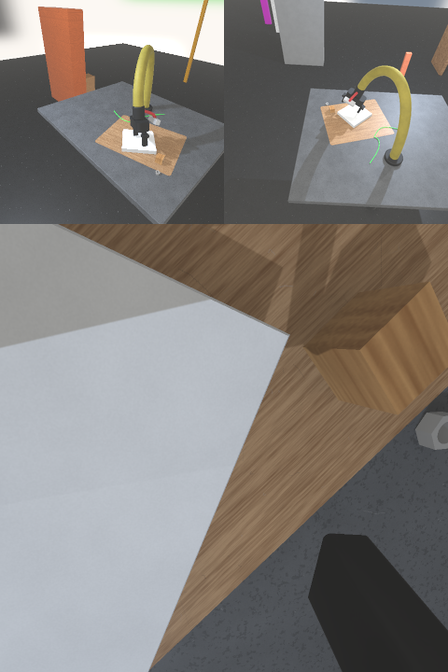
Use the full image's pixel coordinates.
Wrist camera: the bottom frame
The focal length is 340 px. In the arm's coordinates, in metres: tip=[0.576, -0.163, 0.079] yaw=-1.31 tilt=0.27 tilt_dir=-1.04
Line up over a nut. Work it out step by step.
Nut: pixel (432, 426)
Spot straight below the gripper: (117, 513)
Error right in the picture ~ 0.144 m
Error up in the picture ~ 0.025 m
Picture right, in the arm's axes = (cos(yaw), sin(yaw)) = (cos(-1.31), sin(-1.31)) = (0.258, -0.966)
Picture up, in the arm's axes = (-sin(yaw), cos(yaw)) = (0.966, 0.258)
Move = error right * picture right + error up * picture up = 0.144 * (0.258, -0.966) + 0.025 * (0.966, 0.258) = (0.061, -0.133) m
New position = tip + move = (0.576, -0.163) + (0.061, -0.133) = (0.637, -0.296) m
Distance to move = sqrt(0.061**2 + (-0.133)**2) = 0.146 m
Lined up before the move (within 0.02 m)? 0.146 >= 0.02, so no
